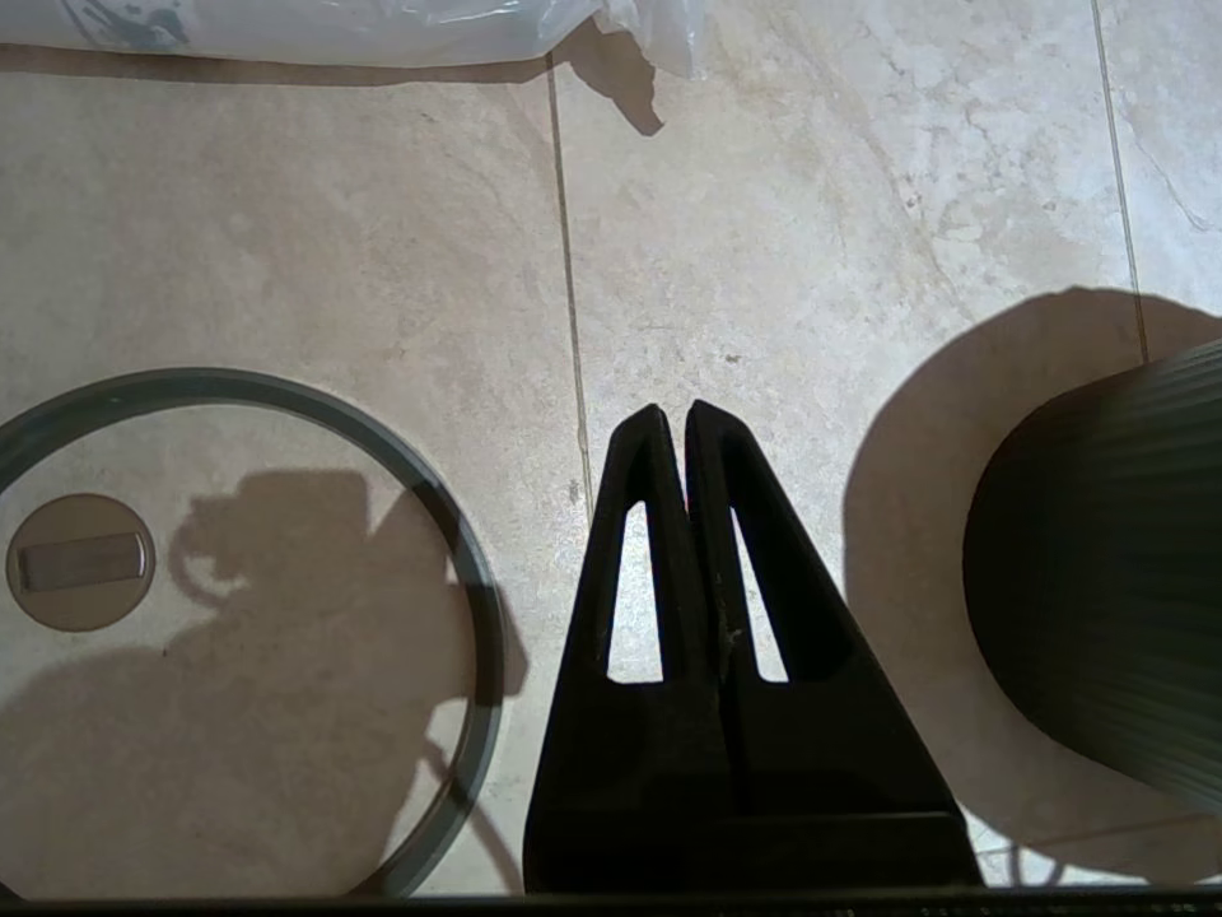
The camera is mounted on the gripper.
### Which way does the trash bag seen at (476, 40) have to go in the picture to reach the black ribbed bin seen at (1143, 507)? Up or down?
down

### Is the floor drain seen at (79, 564) skinnier than 12 centimetres? (yes/no)
yes

### When the trash bag seen at (476, 40) is moved to the black ribbed bin seen at (1143, 507), does it go right or left in the photo?
right

### left or right: which way does the black ribbed bin seen at (1143, 507) go to reach the floor drain seen at (79, 564)?
left

